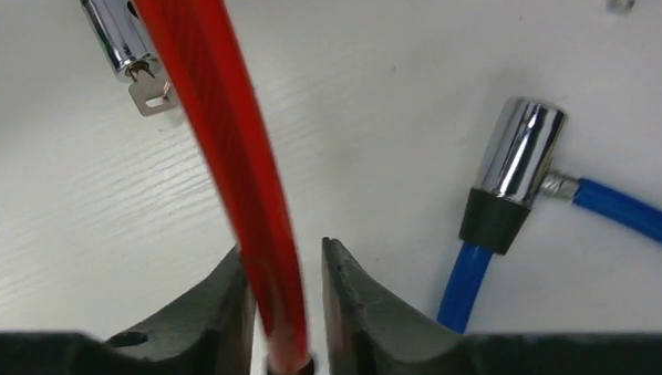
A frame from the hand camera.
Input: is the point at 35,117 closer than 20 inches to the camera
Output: Yes
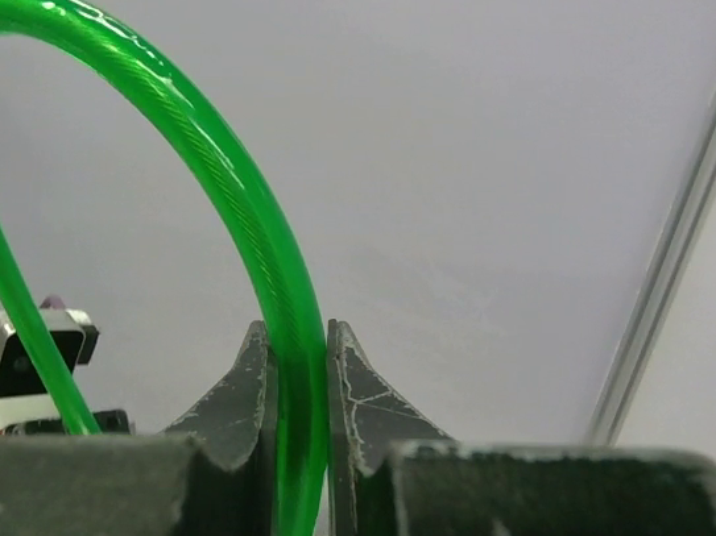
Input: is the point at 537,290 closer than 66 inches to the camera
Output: Yes
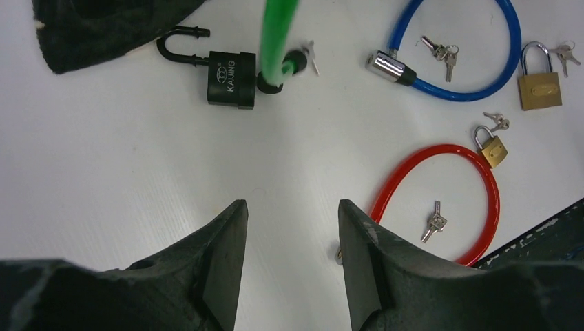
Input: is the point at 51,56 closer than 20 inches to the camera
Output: Yes
